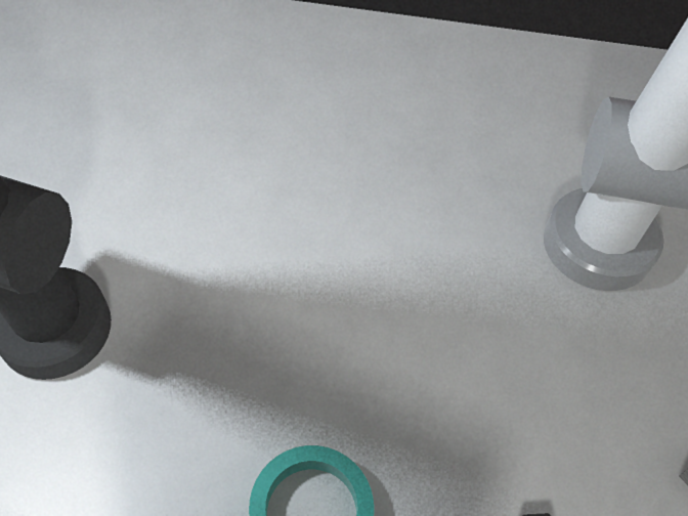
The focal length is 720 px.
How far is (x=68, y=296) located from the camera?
0.645m

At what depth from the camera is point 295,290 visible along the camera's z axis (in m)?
0.738

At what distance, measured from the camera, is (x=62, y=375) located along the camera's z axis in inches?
26.35

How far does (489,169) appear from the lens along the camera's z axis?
836 mm

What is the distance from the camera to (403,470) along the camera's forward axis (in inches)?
25.14

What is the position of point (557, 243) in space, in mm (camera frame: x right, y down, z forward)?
(216, -15, 742)

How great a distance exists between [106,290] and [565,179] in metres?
0.517

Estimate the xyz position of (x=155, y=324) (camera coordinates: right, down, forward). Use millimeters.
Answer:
(-187, 65, 711)

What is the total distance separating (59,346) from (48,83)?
15.71 inches

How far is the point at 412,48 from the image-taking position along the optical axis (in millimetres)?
947

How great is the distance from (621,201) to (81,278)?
0.514 meters

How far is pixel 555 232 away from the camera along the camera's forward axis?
2.449 ft

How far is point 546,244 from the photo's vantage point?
0.768m

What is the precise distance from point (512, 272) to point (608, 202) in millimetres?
123

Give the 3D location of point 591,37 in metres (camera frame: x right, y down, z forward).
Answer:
(0.735, -0.657, 2.187)

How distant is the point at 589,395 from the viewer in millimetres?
684
